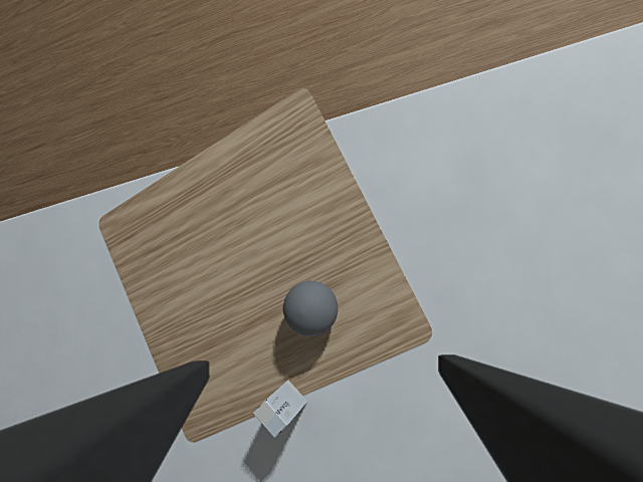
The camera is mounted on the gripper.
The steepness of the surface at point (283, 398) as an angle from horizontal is 90°.
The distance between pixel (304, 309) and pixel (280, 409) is 92 millimetres.
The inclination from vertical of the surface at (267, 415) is 90°.
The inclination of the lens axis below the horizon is 74°.
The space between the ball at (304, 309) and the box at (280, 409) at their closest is 57 millimetres.
